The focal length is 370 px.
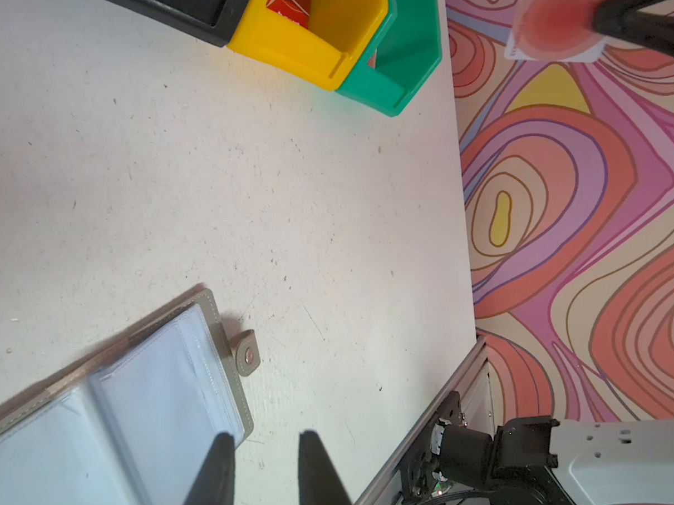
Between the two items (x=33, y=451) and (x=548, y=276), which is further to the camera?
(x=548, y=276)

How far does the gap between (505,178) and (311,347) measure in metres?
0.561

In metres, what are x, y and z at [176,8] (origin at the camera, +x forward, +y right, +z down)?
(0.179, -0.084, -0.119)

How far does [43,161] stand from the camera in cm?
15.1

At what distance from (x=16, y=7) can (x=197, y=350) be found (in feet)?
0.605

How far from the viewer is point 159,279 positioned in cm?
20.1

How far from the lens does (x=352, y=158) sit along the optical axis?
39.5cm

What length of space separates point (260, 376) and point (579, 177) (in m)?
0.640

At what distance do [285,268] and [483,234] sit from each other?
56.9 centimetres

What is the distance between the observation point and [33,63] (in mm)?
148

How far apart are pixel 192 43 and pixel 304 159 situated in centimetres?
12.8

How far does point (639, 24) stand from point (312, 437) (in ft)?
0.966

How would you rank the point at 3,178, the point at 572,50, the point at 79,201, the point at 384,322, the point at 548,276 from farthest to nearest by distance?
the point at 548,276 → the point at 384,322 → the point at 572,50 → the point at 79,201 → the point at 3,178

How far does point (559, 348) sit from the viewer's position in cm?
74.3

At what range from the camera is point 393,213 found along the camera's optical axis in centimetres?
47.4

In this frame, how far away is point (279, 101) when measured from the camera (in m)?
0.299

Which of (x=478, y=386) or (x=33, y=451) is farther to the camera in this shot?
(x=478, y=386)

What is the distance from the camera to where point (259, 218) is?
27.4 cm

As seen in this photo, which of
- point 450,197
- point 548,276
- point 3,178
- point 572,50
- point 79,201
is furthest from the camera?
point 548,276

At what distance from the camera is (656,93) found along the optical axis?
2.074 feet

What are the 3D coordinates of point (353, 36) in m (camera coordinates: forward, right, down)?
(0.298, 0.010, -0.159)

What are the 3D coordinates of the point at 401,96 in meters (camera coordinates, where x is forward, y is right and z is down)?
(0.402, 0.061, -0.151)

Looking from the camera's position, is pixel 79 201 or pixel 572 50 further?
pixel 572 50
